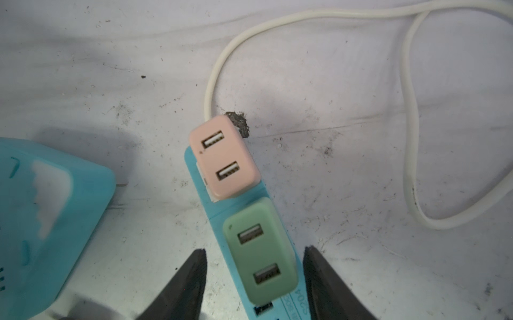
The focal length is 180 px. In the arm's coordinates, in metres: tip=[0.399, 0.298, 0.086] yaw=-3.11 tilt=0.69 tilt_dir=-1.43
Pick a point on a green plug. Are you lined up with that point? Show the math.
Green plug: pixel (253, 230)
Where the gripper would land, going straight down: (251, 257)
Gap right in the picture ~ 0.002 m
Gap up in the picture ~ 0.014 m
Picture right, in the arm's axes = (cos(yaw), sin(yaw)) = (cos(-3.11), sin(-3.11)) = (-1.000, -0.032)
Picture up, in the arm's axes = (-sin(yaw), cos(yaw)) = (0.032, -1.000)
Move = gap right * picture right + gap up * picture up = 0.002 * (-1.000, -0.032) + 0.014 * (0.032, -1.000) = (-0.002, -0.014) m
Goal = tip + move = (0.399, 0.298) + (-0.002, -0.014) = (0.397, 0.284) m
Length of the move = sqrt((-0.002)**2 + (-0.014)**2) = 0.014 m
Lined up (within 0.02 m)? 0.014 < 0.02, so yes
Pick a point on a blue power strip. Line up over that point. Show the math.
Blue power strip: pixel (289, 308)
Where the gripper would land, going straight down: (251, 257)
Gap right in the picture ~ 0.023 m
Gap up in the picture ~ -0.040 m
Picture right, in the arm's axes = (cos(yaw), sin(yaw)) = (cos(-3.11), sin(-3.11)) = (-1.000, -0.032)
Picture up, in the arm's axes = (-sin(yaw), cos(yaw)) = (0.032, -1.000)
Move = gap right * picture right + gap up * picture up = 0.023 * (-1.000, -0.032) + (-0.040) * (0.032, -1.000) = (-0.024, 0.039) m
Goal = tip + move = (0.399, 0.298) + (-0.024, 0.039) = (0.375, 0.337) m
Length of the move = sqrt((-0.024)**2 + 0.039**2) = 0.046 m
Already lined up (within 0.02 m)? 0.046 >= 0.02, so no
